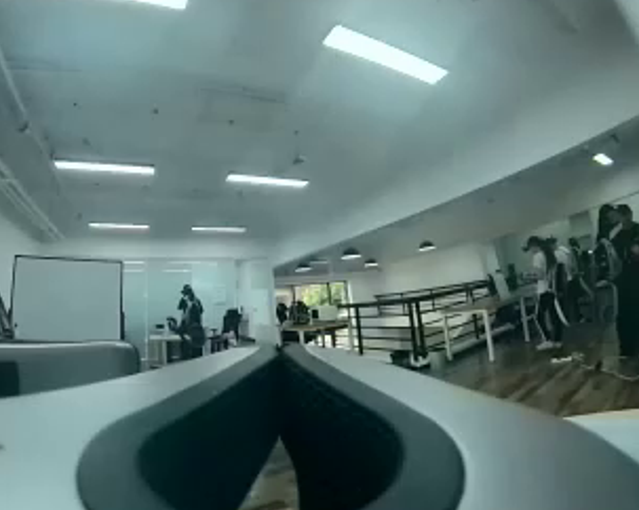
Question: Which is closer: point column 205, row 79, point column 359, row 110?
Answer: point column 205, row 79

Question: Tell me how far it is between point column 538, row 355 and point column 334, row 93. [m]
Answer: 4.00 meters

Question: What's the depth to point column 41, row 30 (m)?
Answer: 1.66 meters

